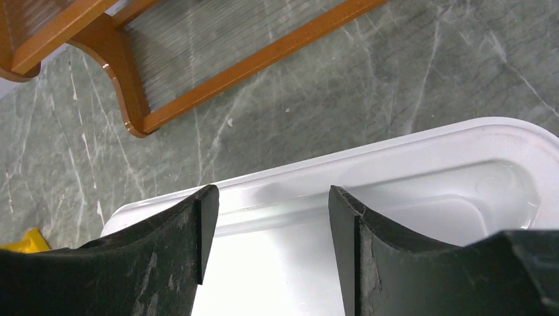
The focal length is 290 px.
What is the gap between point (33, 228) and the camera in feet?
1.602

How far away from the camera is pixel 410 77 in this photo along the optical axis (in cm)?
28.1

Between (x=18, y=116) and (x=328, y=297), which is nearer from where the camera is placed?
(x=328, y=297)

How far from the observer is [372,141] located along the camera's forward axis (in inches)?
11.50

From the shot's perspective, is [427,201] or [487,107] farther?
[487,107]

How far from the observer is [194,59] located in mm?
379

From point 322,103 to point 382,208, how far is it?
186 millimetres

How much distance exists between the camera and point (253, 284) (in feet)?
0.608

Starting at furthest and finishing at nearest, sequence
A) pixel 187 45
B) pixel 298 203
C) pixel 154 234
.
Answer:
1. pixel 187 45
2. pixel 298 203
3. pixel 154 234

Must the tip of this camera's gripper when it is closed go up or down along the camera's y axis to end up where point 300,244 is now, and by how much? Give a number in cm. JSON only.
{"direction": "down", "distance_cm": 3.5}

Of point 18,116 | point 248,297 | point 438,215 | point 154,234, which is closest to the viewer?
point 154,234

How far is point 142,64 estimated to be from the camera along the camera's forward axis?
41.3 centimetres

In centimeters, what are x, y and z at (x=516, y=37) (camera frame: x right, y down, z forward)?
(20.5, -10.5, 25.0)

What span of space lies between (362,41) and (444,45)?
0.078 metres

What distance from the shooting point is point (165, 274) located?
8.4 cm

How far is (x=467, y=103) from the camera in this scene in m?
0.262

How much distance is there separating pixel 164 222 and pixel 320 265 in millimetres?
107

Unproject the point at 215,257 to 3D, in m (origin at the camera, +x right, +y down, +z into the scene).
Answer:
(-0.047, 0.069, 0.194)

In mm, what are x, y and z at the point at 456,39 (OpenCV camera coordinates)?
(162, -111, 268)

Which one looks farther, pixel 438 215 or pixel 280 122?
pixel 280 122

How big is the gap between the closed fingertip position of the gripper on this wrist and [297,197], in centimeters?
1.7

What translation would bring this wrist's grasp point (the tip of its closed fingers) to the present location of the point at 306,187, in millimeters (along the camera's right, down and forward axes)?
(18, -1, 9)

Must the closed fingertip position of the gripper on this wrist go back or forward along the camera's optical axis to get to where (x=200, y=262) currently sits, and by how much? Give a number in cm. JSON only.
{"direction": "back", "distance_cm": 3.0}

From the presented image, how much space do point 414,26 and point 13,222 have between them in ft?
2.333

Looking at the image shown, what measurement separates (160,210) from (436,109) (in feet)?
0.837

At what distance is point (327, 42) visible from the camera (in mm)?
314

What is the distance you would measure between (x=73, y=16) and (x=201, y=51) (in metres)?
0.158
